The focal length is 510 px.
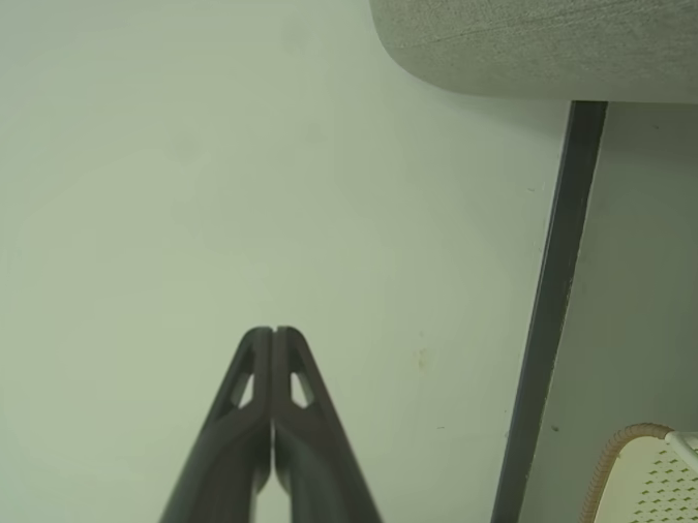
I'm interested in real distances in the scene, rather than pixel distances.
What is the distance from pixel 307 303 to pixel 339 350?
0.290 ft

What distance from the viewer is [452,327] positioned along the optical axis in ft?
2.399

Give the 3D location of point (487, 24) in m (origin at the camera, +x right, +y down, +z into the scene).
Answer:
(0.076, -0.132, 0.312)

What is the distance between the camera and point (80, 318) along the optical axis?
602 millimetres

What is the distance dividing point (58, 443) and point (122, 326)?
20.7 cm

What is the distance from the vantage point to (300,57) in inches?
22.57

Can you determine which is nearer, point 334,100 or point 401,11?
point 401,11

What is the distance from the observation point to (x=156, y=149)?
0.566 metres

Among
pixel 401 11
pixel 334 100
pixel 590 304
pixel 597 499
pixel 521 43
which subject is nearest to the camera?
pixel 521 43

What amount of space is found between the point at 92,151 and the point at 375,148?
319 mm

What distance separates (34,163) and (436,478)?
730mm

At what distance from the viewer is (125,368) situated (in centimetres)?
63.7

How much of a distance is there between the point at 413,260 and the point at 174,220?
30.6cm

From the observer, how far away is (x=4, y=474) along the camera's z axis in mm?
629

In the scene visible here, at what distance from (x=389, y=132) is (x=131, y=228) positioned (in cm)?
32.1

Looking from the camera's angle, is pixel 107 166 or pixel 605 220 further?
pixel 605 220

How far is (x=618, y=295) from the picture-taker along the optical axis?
26.17 inches

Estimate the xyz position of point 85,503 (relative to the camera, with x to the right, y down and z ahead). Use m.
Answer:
(-0.391, 0.358, 0.680)

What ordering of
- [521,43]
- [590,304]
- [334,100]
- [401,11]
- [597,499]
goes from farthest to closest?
[590,304]
[334,100]
[597,499]
[401,11]
[521,43]

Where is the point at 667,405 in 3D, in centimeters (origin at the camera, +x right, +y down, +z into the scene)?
(36.0, 16.4, 59.1)

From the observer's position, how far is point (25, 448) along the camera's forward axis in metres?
0.628

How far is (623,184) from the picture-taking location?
656 millimetres
